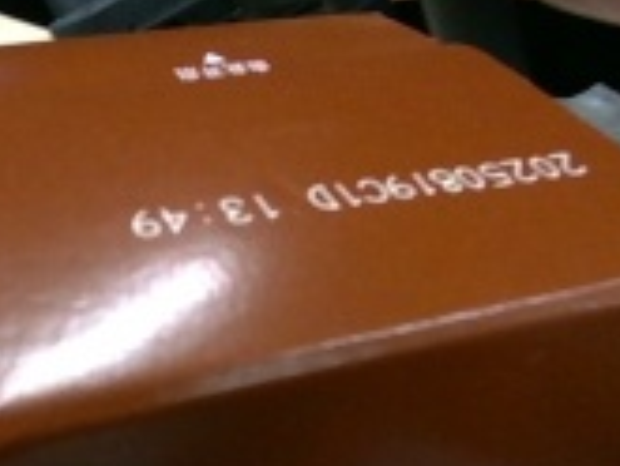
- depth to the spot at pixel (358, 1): 0.19 metres.
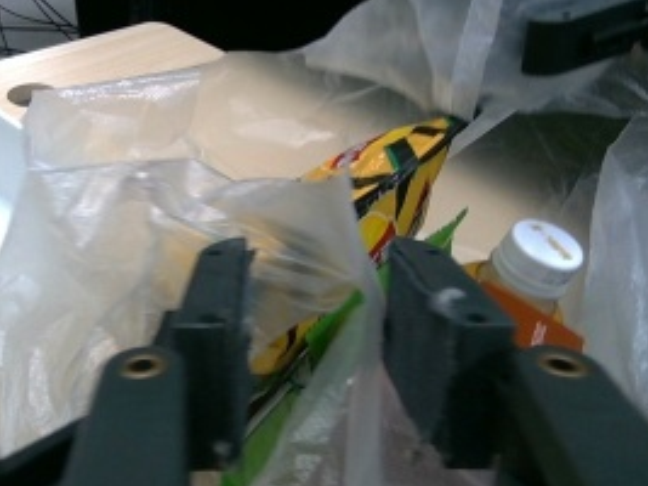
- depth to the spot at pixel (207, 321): 0.08 metres.
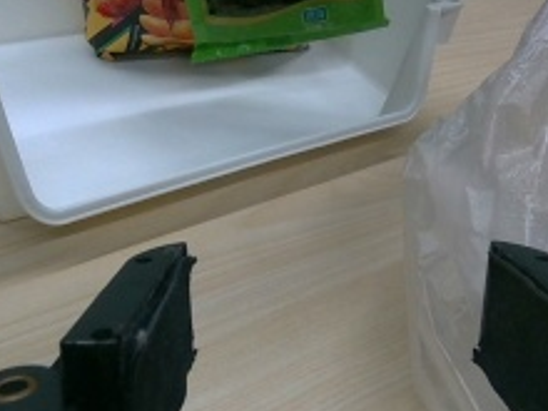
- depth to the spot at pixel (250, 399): 0.20 metres.
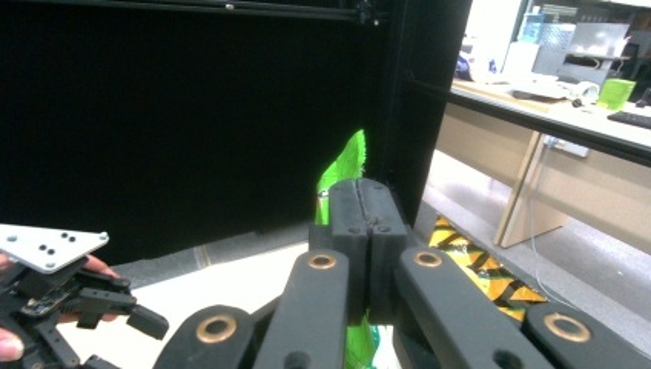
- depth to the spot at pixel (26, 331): 0.27 metres.
